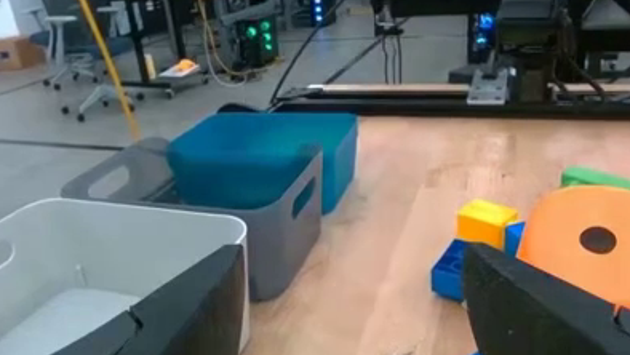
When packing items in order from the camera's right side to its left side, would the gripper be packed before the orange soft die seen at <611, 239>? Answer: no
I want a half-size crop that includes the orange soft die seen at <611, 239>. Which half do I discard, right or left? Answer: left
